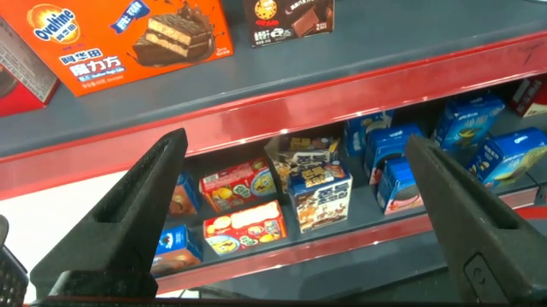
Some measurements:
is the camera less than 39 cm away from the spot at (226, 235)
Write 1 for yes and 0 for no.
0
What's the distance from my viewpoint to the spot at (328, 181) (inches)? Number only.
20.1
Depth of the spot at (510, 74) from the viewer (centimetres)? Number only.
27.6
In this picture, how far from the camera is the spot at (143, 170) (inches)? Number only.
3.8
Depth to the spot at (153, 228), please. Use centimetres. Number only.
9.3
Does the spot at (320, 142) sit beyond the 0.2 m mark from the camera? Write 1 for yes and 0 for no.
1
